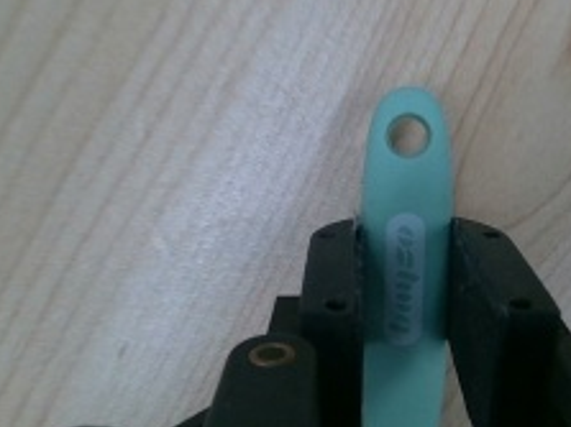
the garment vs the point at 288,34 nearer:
No garment in this image.
